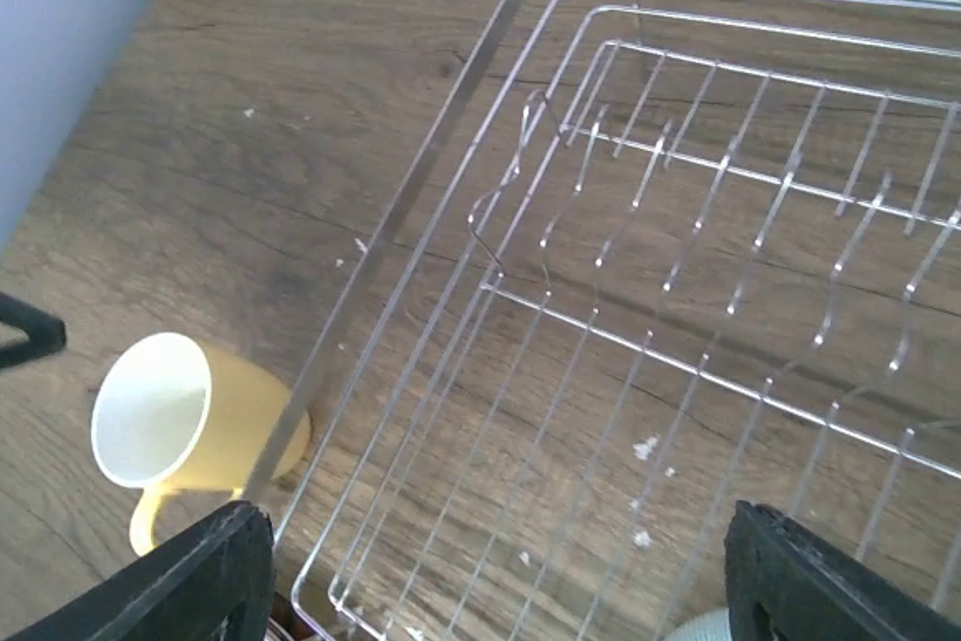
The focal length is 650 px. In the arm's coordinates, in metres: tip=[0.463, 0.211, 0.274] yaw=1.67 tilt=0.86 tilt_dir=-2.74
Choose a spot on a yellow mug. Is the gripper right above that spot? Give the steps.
Yellow mug: at (184, 416)
Where the gripper would land: (670, 556)
Gap right in the picture ≈ -0.265 m
Gap up in the picture ≈ 0.076 m
Picture right, in the arm's axes = (cos(yaw), sin(yaw)) = (cos(1.67), sin(1.67)) = (-0.099, 0.995)
Picture up, in the arm's axes = (-sin(yaw), cos(yaw)) = (-0.995, -0.099)
Move = gap right × picture right + gap up × picture up = -0.265 × (-0.099, 0.995) + 0.076 × (-0.995, -0.099) = (-0.049, -0.271) m
Goal = tip + move = (0.463, 0.211) + (-0.049, -0.271) = (0.414, -0.060) m
Distance to move = √((-0.049)² + (-0.271)²) = 0.275 m
Lined up (within 0.02 m)? 0.275 ≥ 0.02, so no
